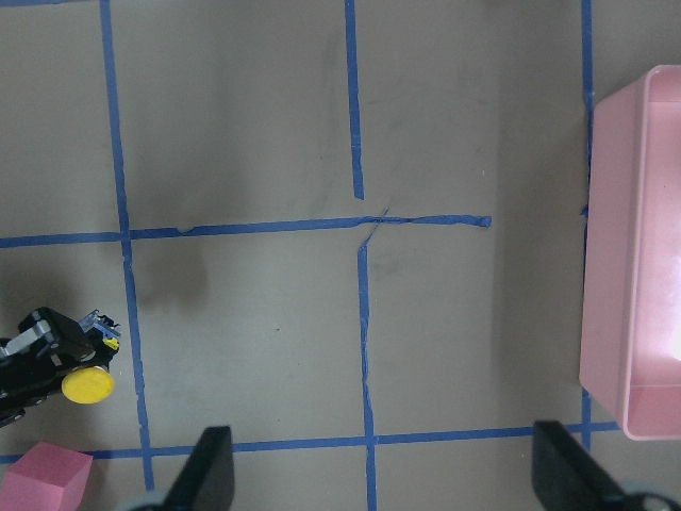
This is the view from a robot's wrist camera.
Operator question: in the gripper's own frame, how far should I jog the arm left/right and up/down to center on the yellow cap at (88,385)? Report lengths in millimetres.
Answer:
217 to the left, then 69 down
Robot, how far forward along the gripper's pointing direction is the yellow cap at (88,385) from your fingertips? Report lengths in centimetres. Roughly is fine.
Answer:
23
